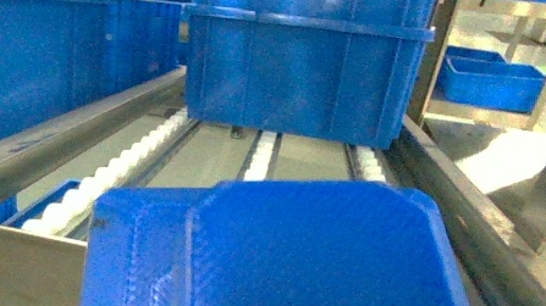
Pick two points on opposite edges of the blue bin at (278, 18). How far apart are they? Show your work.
Actual size ≈ 33.3 cm
Edges: (184, 10), (432, 32)
Size in pixels = √((432 − 184)² + (32 − 10)²) = 249 px
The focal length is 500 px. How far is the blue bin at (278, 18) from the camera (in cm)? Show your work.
Distance from the camera = focal length × actual size ÷ size in pixels = 500 × 33.3 ÷ 249 = 66.9 cm
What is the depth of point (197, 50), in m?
0.730
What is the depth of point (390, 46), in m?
0.660
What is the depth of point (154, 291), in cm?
7.3
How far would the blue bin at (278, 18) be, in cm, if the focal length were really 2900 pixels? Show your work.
Distance from the camera = focal length × actual size ÷ size in pixels = 2900 × 33.3 ÷ 249 = 387.8 cm
